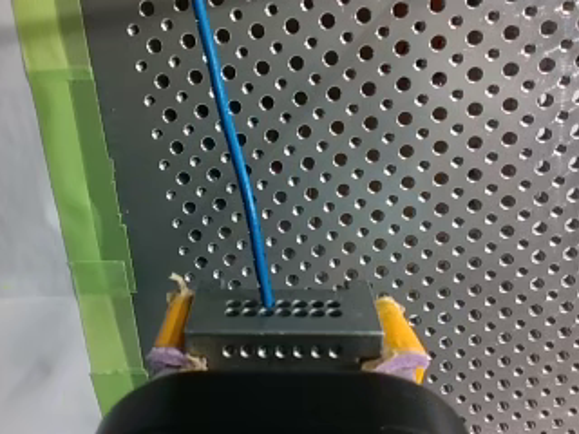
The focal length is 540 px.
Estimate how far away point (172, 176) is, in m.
0.33
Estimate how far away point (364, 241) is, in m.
0.34
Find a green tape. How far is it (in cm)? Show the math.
Pixel: (85, 208)
Edge pixels: (56, 207), (114, 196)
Apparent span = √((114 - 56)² + (207 - 196)²) = 59 px
Real span ≈ 3.9 cm
Depth = focal length · real span / apparent span = 540 · 3.9 / 59 = 35.7 cm
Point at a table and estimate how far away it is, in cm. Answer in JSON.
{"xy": [478, 181], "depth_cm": 32.3}
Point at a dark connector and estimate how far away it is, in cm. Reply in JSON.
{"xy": [281, 331], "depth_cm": 10.6}
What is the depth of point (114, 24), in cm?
30.0
